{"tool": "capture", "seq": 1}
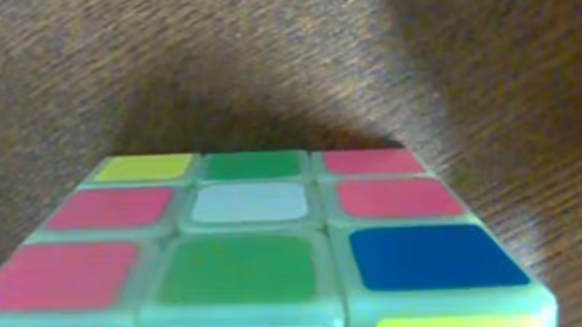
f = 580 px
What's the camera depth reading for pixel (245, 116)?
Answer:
Looks like 10.5 centimetres.
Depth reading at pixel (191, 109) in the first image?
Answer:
It's about 10.4 centimetres away.
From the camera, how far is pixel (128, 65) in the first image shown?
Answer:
About 10.1 centimetres from the camera.
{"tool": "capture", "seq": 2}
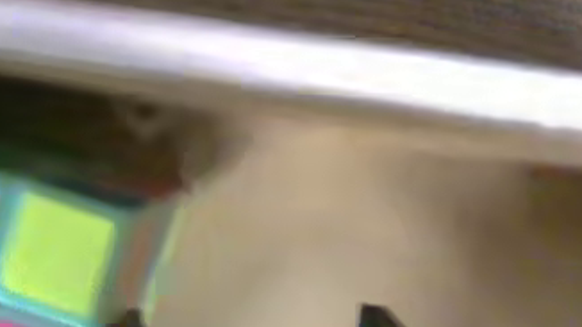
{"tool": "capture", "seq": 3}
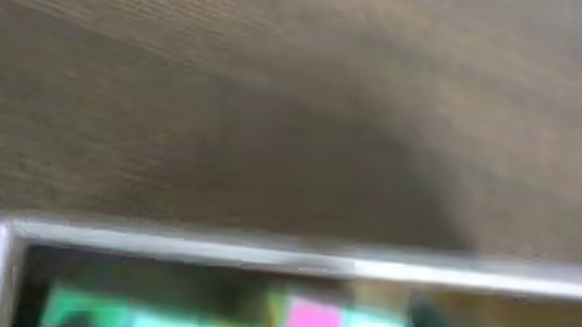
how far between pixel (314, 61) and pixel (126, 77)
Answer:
It's about 7.7 centimetres.
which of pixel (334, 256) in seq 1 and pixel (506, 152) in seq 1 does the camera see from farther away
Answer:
Pixel (506, 152) in seq 1, I'd say.
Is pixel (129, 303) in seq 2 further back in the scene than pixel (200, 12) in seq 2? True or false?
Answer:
false
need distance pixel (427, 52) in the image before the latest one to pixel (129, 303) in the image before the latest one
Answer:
Close to 9.1 centimetres.
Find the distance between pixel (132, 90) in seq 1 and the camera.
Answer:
The depth is 10.3 centimetres.
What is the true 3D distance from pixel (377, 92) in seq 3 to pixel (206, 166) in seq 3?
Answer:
About 8.2 centimetres, straight-line.
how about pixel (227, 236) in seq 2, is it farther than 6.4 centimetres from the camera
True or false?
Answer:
true
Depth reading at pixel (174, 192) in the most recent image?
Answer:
Roughly 20.6 centimetres.
